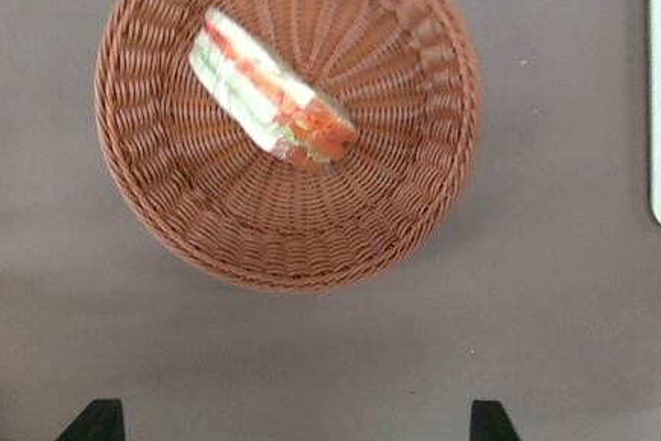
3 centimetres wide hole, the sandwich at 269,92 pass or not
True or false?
false
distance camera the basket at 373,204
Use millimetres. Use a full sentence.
The depth of the basket at 373,204 is 517 millimetres.
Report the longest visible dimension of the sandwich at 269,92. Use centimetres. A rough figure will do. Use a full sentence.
A ruler laid along the sandwich at 269,92 would read about 15 centimetres.
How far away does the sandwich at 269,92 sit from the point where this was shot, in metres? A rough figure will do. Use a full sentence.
The depth of the sandwich at 269,92 is 0.39 metres.
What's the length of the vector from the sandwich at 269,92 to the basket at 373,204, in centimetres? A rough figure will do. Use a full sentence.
The sandwich at 269,92 and the basket at 373,204 are 16 centimetres apart.
